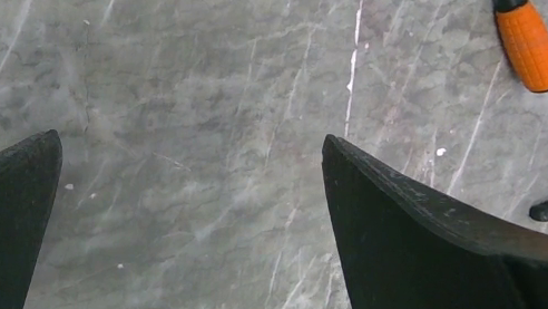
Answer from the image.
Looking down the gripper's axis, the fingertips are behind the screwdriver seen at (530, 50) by 0.14 m.
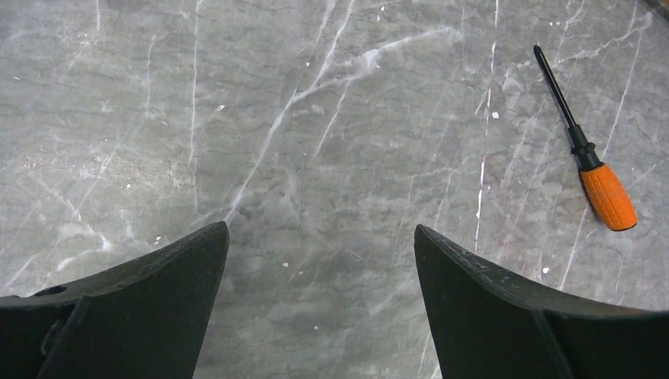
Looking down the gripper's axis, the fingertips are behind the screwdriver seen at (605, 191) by 0.11 m.
